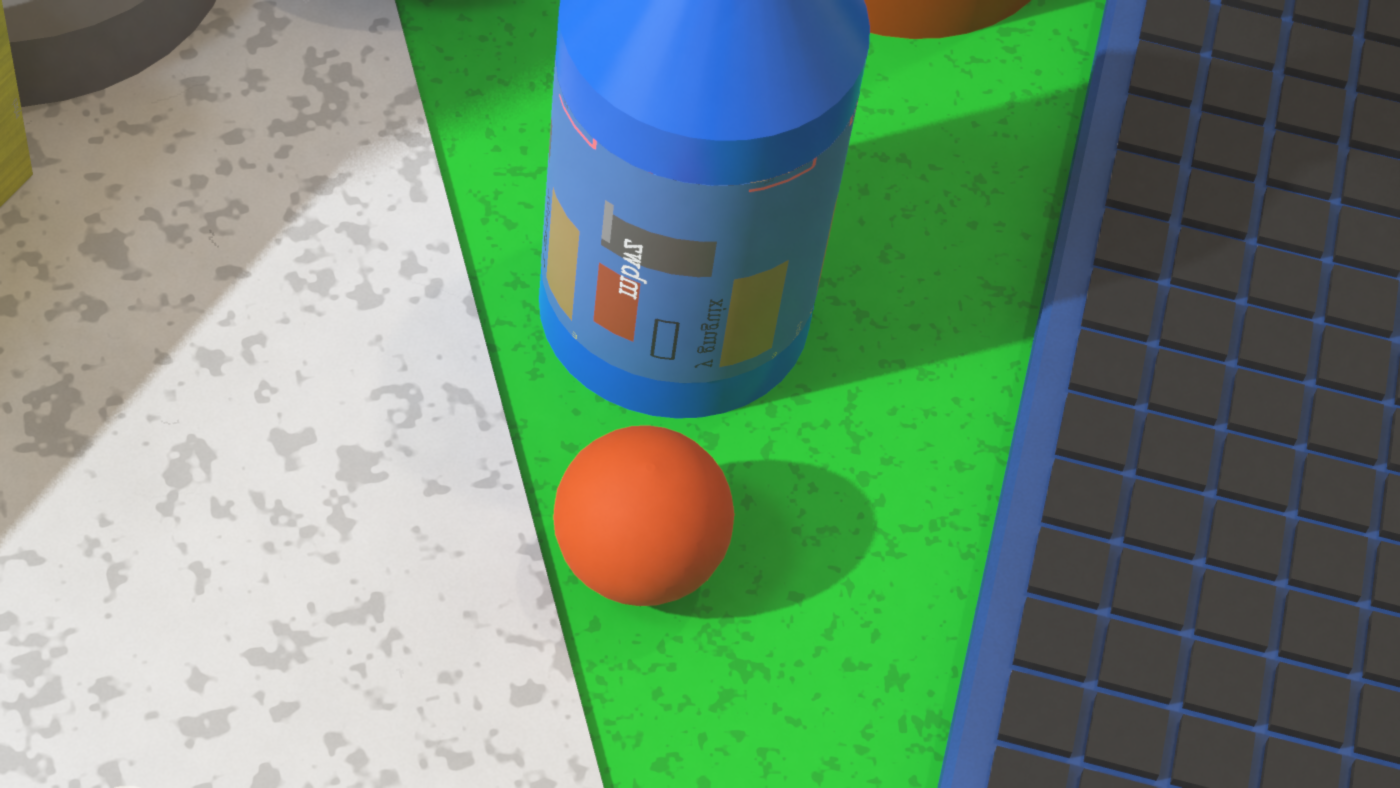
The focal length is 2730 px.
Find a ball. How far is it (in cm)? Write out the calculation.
Position in the image: (643, 515)
Endpoints: (554, 515), (733, 515)
Apparent size = 733 − 554 = 179 px
Actual size ≈ 3.9 cm
Depth = focal length × actual size ÷ apparent size = 2730 × 3.9 ÷ 179 = 59.5 cm
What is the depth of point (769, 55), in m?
0.553
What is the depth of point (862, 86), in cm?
70.5
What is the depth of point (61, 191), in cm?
66.0
